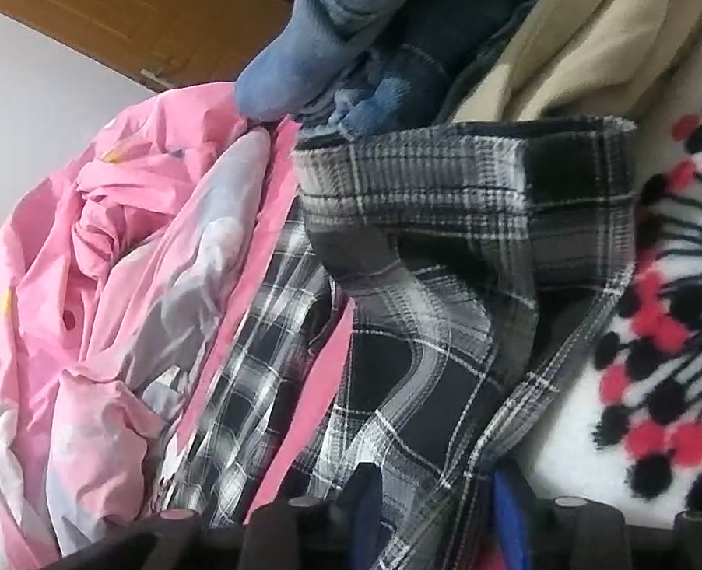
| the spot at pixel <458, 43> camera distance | 15.9 cm. |
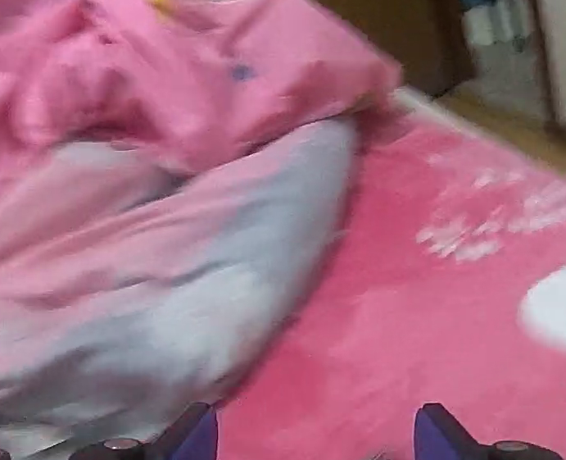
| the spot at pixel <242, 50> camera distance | 68.7 cm. |
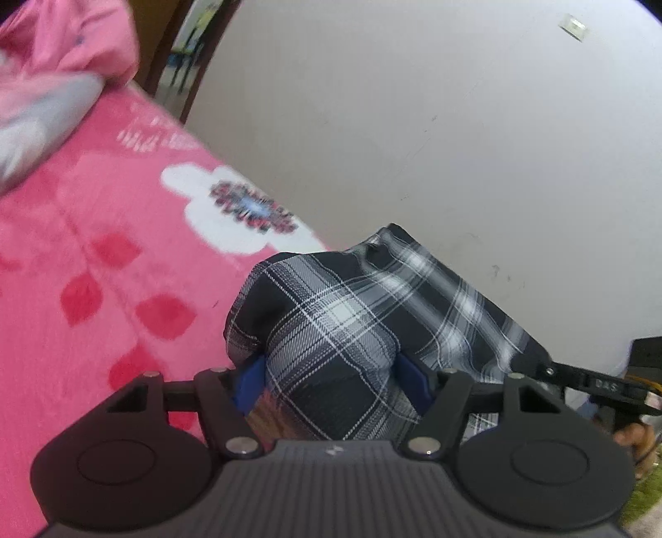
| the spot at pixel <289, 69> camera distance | 100.1 cm. |
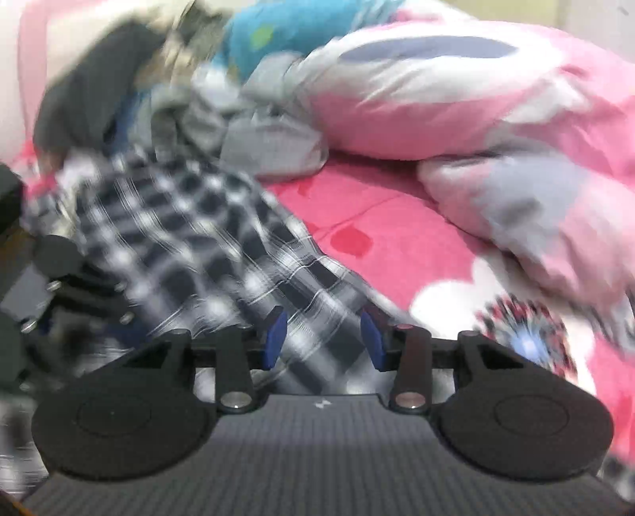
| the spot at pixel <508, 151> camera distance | 30.1 cm. |
